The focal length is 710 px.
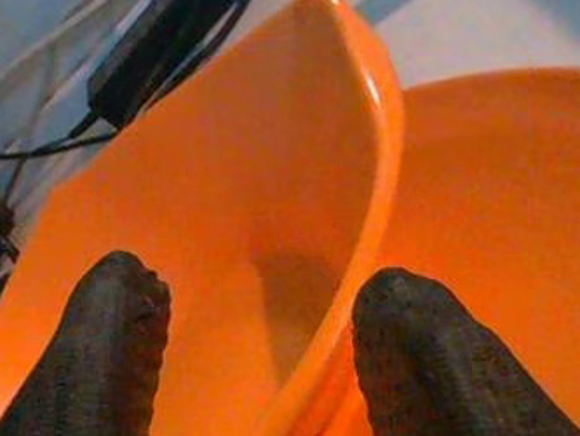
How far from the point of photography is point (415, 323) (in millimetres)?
85

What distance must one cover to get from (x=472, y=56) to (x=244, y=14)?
0.708ft

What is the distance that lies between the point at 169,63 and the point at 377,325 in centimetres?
39.3

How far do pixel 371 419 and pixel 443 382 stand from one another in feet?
0.090

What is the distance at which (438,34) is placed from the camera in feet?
0.901

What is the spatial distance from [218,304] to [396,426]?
158mm

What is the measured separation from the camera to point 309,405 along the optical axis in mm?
114

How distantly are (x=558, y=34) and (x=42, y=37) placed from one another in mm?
385

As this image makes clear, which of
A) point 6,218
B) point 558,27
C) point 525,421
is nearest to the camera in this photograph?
point 525,421

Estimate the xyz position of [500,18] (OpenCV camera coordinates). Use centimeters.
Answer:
(7.0, -6.7, 25.4)

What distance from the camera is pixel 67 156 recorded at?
51.6cm

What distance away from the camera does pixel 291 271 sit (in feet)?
0.721

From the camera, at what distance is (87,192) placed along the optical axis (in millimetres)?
279

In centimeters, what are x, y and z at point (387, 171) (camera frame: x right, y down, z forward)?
(1.7, -0.8, 13.5)

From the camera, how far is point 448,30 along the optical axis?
0.271 meters

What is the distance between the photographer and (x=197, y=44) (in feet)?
1.512

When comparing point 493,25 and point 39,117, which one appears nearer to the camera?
point 493,25

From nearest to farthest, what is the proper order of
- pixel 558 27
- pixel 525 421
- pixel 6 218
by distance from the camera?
pixel 525 421 < pixel 558 27 < pixel 6 218

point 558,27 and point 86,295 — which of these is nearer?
point 86,295

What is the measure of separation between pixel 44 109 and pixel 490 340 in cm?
50.5

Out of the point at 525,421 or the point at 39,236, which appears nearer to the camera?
the point at 525,421

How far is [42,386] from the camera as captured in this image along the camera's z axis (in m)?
0.068

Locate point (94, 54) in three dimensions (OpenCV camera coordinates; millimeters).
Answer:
(-144, -119, 511)
